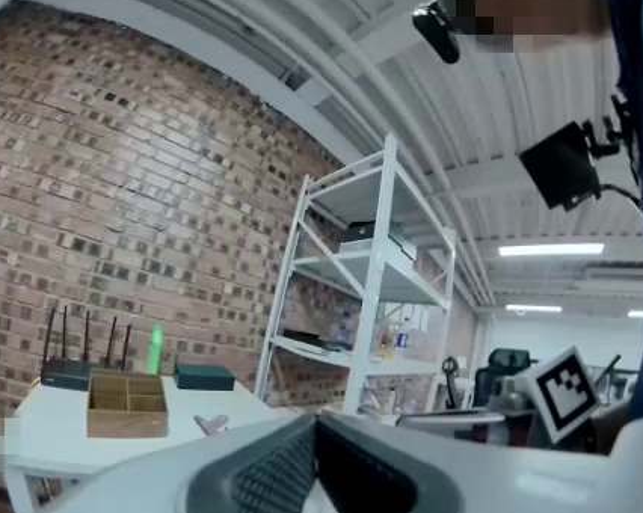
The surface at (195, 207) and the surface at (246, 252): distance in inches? About 12.8 inches.
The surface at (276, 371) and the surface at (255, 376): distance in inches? About 5.1 inches.
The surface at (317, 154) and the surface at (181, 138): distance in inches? About 34.1 inches.
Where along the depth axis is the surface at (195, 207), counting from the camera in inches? Somewhere near 37.6 inches.
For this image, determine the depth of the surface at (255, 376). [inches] Roughly 41.1 inches from the viewpoint.
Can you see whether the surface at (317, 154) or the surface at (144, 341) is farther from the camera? The surface at (317, 154) is further away.
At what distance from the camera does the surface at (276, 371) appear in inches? 44.4 inches.
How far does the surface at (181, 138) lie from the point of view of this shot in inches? 36.4 inches, roughly.
